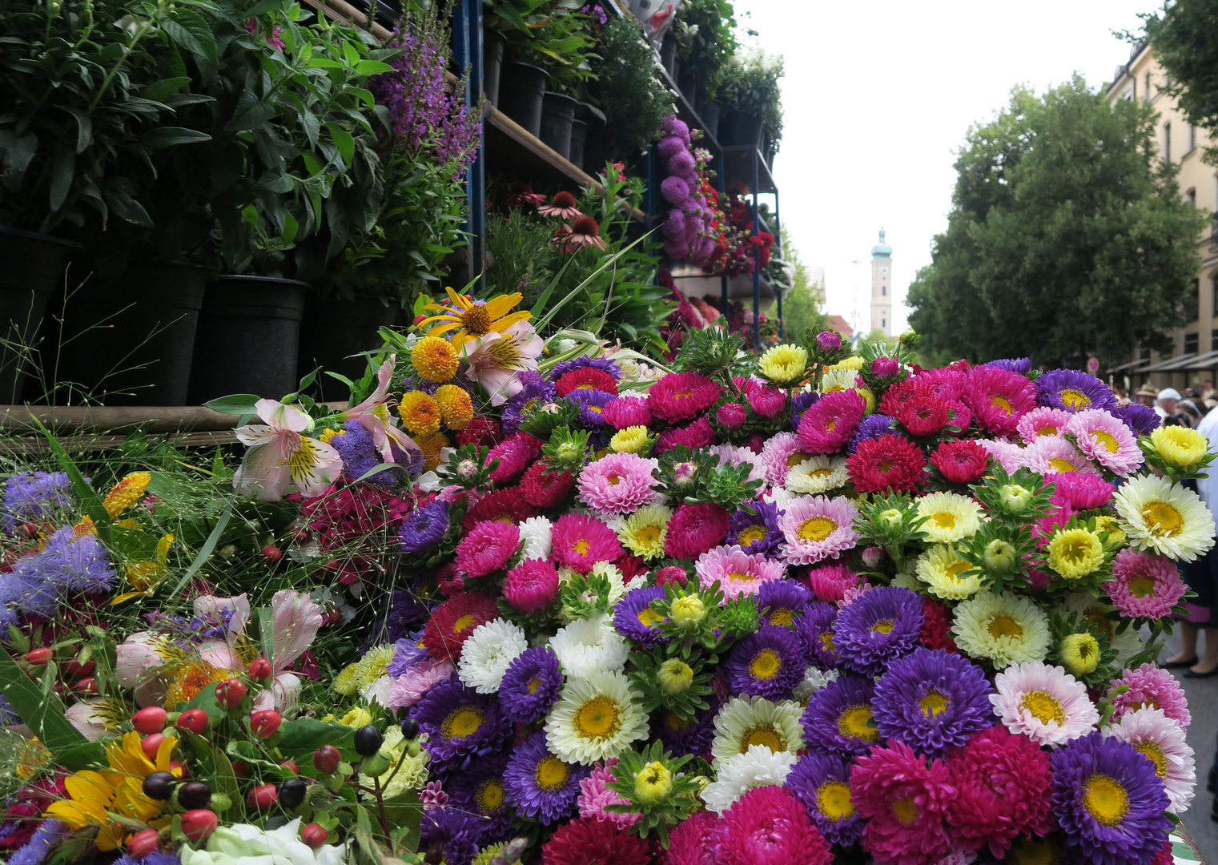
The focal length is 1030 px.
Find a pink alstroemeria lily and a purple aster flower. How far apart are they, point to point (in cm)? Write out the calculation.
Pink alstroemeria lily: pixel (284, 456), depth ~ 65.3 cm
Purple aster flower: pixel (932, 701), depth ~ 49.5 cm
Gap in the image plane ~ 37.7 cm
Depth gap = 65.3 - 49.5 = 15.8 cm
Total distance = sqrt(gap in the image plane**2 + depth gap**2) = sqrt(37.7**2 + 15.8**2) = 40.9 cm
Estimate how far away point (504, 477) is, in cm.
70.1
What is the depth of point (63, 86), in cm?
69.8
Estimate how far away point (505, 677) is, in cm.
55.6
